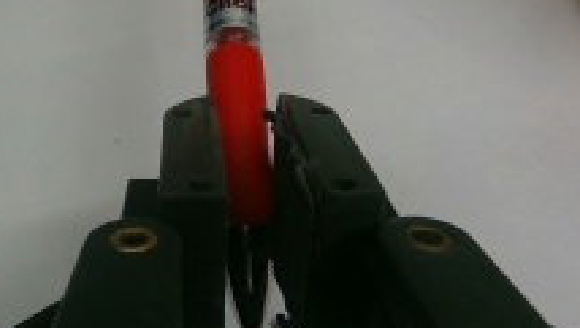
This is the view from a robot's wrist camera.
Operator: What's the distance to the surface at x=570, y=172 from the camera position?
(A) 97 millimeters
(B) 189 millimeters
Robot: B
Operator: How far is the surface at x=77, y=226 located from the red pen seen at x=231, y=33?
(A) 18 millimeters
(B) 30 millimeters
(C) 82 millimeters
(D) 50 millimeters
Robot: C
Operator: Which is further off, the surface at x=361, y=212 or the red pen seen at x=231, y=33?
(A) the surface at x=361, y=212
(B) the red pen seen at x=231, y=33
Robot: B
Operator: I want to know how far the surface at x=123, y=134 is from the camera.
(A) 304 millimeters
(B) 518 millimeters
(C) 104 millimeters
(D) 178 millimeters
Robot: D
Operator: what depth is the surface at x=231, y=185 at
(A) 153 millimeters
(B) 242 millimeters
(C) 97 millimeters
Robot: C
Operator: Is the surface at x=147, y=253 nearer to the camera than the surface at x=77, y=226, or the other way round?
(A) the surface at x=77, y=226
(B) the surface at x=147, y=253
Robot: B
Operator: What's the depth to the surface at x=440, y=120?
(A) 194 millimeters
(B) 30 millimeters
(C) 56 millimeters
(D) 104 millimeters
Robot: A
